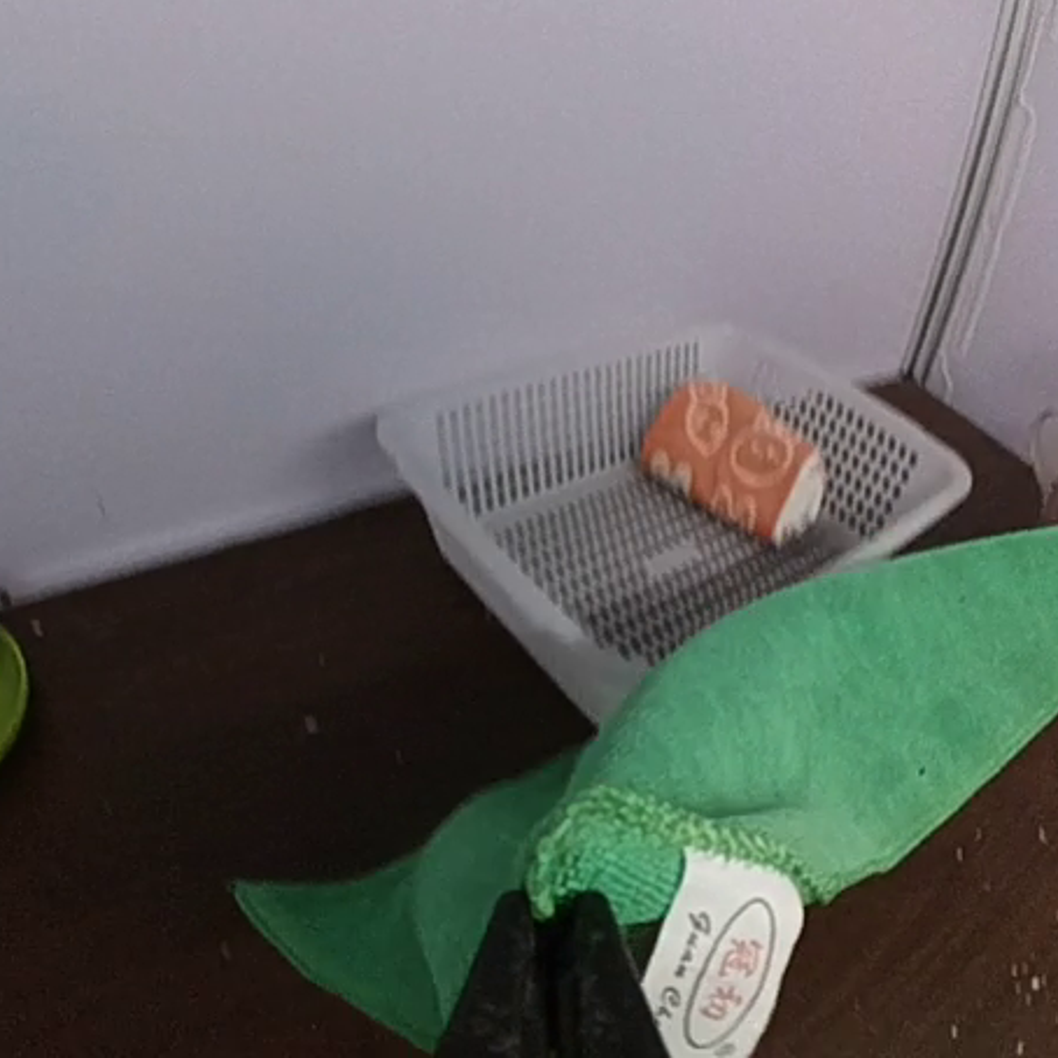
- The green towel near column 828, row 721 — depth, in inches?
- It's about 6.1 inches away.
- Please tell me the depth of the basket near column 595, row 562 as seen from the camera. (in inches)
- That's 21.6 inches.
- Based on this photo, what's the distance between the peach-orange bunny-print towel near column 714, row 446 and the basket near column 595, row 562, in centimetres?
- Just about 13.3 centimetres.
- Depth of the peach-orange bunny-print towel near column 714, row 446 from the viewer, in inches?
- It's about 23.1 inches away.
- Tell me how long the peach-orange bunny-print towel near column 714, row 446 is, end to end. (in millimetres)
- I'd guess 142 millimetres.
